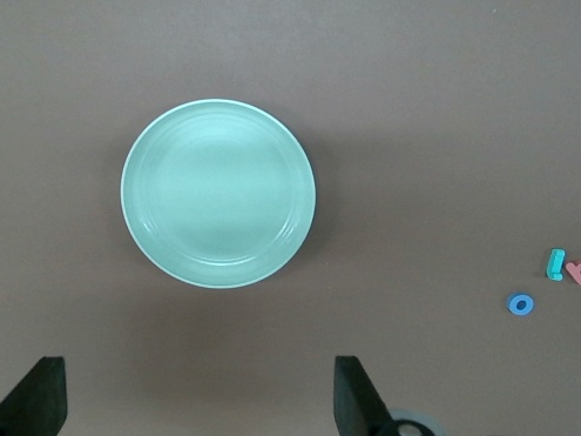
Say whether the green plate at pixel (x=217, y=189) is less than 60 centimeters from the pincer tips. Yes or no?

yes

